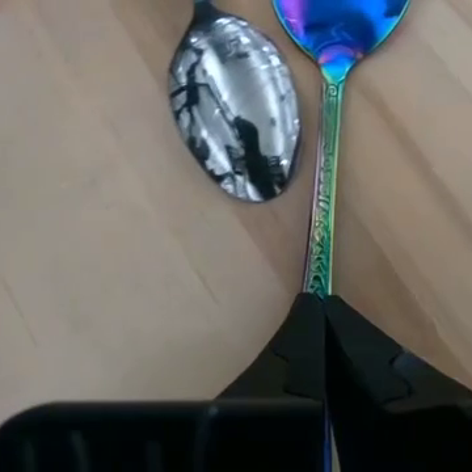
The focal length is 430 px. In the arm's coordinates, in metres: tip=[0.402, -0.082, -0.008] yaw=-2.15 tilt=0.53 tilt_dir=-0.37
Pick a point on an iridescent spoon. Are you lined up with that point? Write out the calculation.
Iridescent spoon: at (331, 156)
Spot straight below the gripper: (328, 311)
Error right in the image ≈ 0.001 m
Error up in the image ≈ 0.039 m
Image right, in the arm's axes = (cos(yaw), sin(yaw)) = (cos(-2.15), sin(-2.15)) = (-0.547, -0.837)
Image up, in the arm's axes = (-sin(yaw), cos(yaw)) = (0.837, -0.547)
Move = error right * image right + error up * image up = 0.001 * (-0.547, -0.837) + 0.039 * (0.837, -0.547) = (0.032, -0.022) m
Target = tip + move = (0.402, -0.082) + (0.032, -0.022) = (0.434, -0.104) m
Distance to move = sqrt(0.032^2 + (-0.022)^2) = 0.039 m
Lined up (within 0.02 m)? 0.039 >= 0.02, so no
